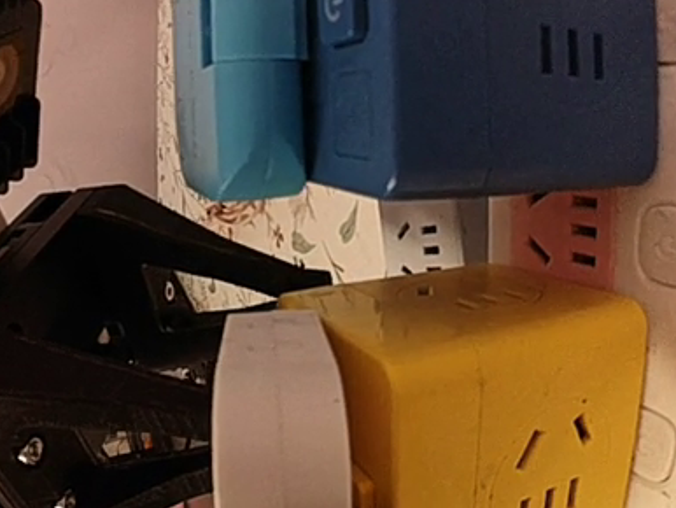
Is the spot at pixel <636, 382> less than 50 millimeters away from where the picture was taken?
No.
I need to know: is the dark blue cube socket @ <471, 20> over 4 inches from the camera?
No.
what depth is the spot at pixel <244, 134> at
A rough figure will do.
10 centimeters.
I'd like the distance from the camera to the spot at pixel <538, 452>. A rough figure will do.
10 centimeters.
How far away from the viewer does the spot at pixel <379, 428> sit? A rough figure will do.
8 centimeters.
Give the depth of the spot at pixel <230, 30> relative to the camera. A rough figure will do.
9 centimeters.
